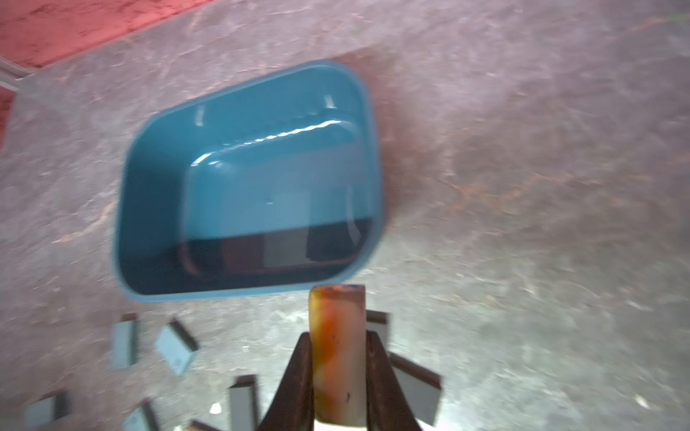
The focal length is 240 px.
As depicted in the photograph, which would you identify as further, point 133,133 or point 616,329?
point 133,133

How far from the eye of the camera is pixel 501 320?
0.596 ft

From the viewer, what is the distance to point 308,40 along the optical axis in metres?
0.28

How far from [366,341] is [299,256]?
0.507ft

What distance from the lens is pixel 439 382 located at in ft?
0.61

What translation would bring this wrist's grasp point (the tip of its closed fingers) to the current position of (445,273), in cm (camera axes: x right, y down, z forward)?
(8.5, -0.3, 10.3)

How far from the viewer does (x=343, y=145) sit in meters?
0.24

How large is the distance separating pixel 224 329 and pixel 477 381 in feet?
0.75

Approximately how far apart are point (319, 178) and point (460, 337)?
0.17 meters

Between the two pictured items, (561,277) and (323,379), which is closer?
(323,379)

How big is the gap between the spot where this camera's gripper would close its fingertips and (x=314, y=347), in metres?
0.01

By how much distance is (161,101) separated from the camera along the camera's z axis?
1.106 feet

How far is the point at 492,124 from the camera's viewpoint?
20.9 centimetres

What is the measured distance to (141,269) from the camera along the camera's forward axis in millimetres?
218

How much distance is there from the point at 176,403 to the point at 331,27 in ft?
1.35

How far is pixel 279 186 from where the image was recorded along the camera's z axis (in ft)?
0.83

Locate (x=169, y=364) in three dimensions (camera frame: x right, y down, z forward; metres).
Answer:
(-0.181, 0.151, 0.254)

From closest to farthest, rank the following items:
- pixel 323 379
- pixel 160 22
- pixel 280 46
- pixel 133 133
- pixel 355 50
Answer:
pixel 323 379 → pixel 355 50 → pixel 280 46 → pixel 133 133 → pixel 160 22

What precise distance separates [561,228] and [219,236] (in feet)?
1.01

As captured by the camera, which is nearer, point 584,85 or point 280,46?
point 584,85

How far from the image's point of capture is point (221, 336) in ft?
0.80

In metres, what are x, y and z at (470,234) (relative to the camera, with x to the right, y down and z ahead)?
(0.106, 0.018, 0.198)

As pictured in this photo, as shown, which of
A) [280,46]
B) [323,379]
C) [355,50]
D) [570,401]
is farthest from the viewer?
[280,46]

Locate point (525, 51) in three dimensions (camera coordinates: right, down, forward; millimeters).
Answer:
(163, -131, 212)

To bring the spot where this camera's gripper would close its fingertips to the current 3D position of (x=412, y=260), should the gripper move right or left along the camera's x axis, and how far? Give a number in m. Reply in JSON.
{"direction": "right", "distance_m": 0.061}

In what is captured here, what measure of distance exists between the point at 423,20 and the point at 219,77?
0.25m

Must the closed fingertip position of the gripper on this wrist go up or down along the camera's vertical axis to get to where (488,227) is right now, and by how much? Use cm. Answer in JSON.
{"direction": "up", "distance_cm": 3.8}
